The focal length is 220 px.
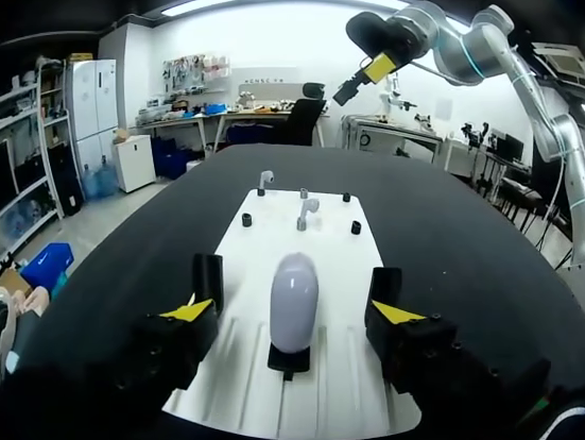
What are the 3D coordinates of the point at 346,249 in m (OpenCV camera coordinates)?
(0.053, 0.029, 0.216)

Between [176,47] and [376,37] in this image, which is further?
[176,47]

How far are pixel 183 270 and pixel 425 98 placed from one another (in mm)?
3307

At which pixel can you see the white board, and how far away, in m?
(248, 389), 0.098 m

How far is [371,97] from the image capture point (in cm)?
248.3

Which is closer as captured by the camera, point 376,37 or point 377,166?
point 376,37

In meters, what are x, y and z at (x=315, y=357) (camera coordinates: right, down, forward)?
(0.014, 0.085, 0.119)

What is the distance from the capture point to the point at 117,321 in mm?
128

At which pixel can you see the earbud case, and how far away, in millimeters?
[295,298], 98 millimeters

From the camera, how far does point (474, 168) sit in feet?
8.945

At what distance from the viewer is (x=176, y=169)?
2450mm

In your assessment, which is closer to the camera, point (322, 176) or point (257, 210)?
point (257, 210)

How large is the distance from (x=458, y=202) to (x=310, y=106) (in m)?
1.733

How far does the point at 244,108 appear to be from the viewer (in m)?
2.610

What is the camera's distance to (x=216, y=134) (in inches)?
109.48

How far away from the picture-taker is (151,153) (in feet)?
7.368

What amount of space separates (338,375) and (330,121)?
9.827 ft

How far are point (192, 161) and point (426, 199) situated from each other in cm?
274.4

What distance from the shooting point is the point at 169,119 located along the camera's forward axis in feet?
8.127
